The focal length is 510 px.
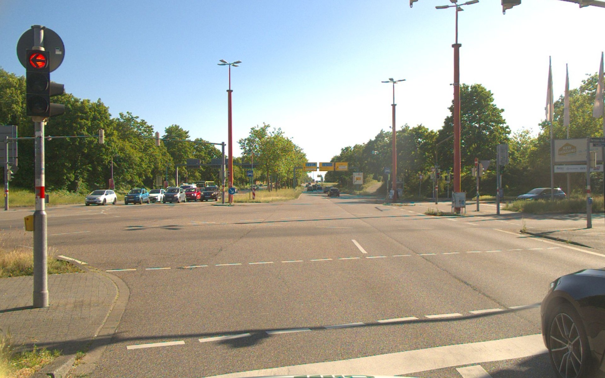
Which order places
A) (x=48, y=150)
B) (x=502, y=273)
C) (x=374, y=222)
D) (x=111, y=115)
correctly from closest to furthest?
(x=502, y=273)
(x=374, y=222)
(x=48, y=150)
(x=111, y=115)

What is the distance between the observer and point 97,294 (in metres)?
7.55

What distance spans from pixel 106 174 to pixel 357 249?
72.5 metres

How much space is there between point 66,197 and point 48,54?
63.1m

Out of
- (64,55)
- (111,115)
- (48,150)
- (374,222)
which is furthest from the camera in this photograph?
(111,115)

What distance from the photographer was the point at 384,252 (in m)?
12.5

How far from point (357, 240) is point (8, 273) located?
920cm

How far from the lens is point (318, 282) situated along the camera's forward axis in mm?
8568

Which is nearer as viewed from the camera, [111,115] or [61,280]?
[61,280]

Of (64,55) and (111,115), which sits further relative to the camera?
(111,115)

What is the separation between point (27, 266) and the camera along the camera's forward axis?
9364mm

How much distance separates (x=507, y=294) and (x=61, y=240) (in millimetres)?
12545

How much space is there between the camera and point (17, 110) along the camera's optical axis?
74.0m

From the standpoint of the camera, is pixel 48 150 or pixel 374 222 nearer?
pixel 374 222

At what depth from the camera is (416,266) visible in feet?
34.3

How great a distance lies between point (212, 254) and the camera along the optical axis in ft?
38.8

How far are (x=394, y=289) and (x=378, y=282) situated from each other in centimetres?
54

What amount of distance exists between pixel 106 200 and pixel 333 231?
38.2m

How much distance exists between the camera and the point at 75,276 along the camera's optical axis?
357 inches

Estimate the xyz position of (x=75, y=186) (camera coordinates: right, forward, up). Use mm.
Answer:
(-30521, 66935, -41)

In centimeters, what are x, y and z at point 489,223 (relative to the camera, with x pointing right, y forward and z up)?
(792, 2218, -157)

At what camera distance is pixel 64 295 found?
7360 mm

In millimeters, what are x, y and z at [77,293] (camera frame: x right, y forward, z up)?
(-3464, 7672, -1545)
